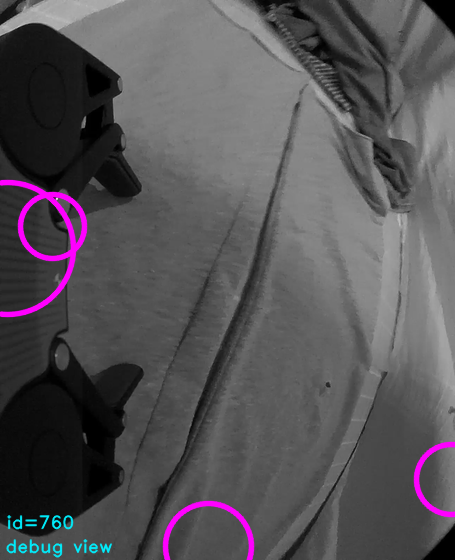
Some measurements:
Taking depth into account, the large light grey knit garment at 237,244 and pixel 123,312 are 96 millimeters apart.
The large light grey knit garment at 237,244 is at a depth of 193 millimeters.
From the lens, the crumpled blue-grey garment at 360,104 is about 324 millimeters away.
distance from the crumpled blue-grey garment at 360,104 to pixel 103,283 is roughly 493 millimeters
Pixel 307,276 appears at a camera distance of 232 millimeters.
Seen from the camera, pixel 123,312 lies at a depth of 150 millimeters.
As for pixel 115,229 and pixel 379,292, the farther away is pixel 379,292.
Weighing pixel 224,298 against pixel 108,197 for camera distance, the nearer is pixel 108,197.
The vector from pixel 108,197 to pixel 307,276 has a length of 184 millimeters.
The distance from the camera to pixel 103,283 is 145 millimeters.
